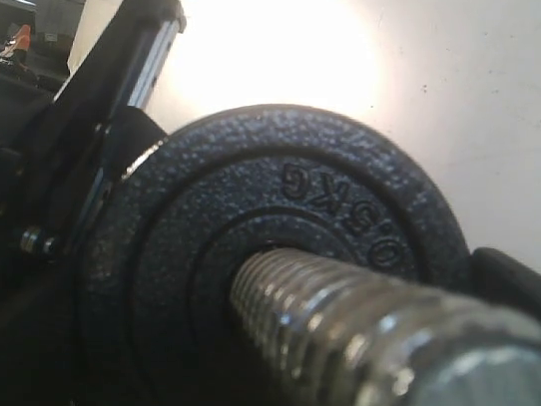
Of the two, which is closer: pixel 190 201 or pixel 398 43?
pixel 190 201

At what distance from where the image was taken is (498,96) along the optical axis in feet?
0.601

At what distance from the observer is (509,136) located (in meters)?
0.178

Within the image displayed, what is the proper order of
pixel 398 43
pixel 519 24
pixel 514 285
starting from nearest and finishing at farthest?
1. pixel 514 285
2. pixel 519 24
3. pixel 398 43

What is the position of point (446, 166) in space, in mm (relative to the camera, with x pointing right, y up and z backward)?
(70, 15, -198)

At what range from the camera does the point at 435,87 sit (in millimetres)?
209

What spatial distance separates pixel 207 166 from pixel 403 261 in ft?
0.145

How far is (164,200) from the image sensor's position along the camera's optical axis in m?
0.095

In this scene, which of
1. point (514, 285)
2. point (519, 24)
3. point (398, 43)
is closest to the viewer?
point (514, 285)

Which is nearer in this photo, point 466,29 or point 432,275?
point 432,275

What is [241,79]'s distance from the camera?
36.5cm

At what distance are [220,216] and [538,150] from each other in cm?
12.5

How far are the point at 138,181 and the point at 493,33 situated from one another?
0.159 metres

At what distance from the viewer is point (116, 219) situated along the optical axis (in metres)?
0.094

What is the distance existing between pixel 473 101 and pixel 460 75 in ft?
0.046

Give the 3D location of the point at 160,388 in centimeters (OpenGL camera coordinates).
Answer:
(-2.1, -3.6, -9.8)

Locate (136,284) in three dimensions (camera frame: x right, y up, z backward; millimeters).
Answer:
(-26, -16, -96)

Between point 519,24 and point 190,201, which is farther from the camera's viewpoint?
point 519,24

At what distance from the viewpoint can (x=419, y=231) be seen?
0.330ft

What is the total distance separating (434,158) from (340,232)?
0.119m

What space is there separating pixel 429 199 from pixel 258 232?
3.5 centimetres

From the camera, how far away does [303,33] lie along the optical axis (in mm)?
304

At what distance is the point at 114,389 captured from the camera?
9.7 cm
